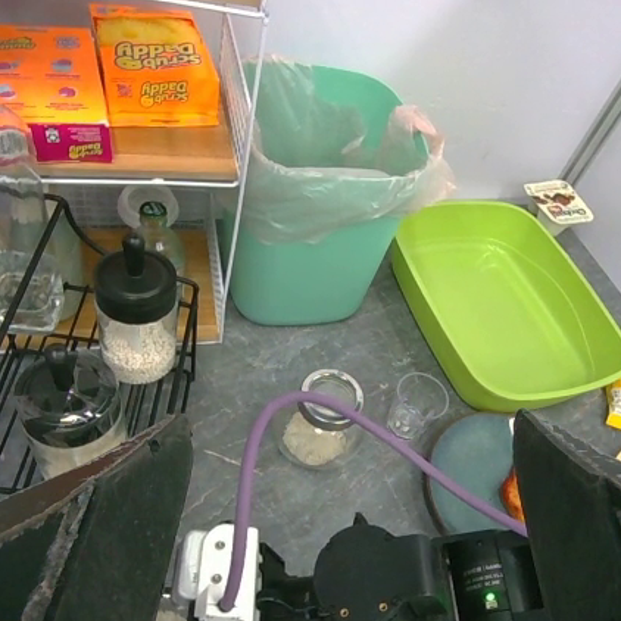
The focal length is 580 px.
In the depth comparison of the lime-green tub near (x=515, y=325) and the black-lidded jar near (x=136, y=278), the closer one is the black-lidded jar.
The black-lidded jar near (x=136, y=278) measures 60 mm across.
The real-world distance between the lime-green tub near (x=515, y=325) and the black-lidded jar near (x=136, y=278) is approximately 609 mm.
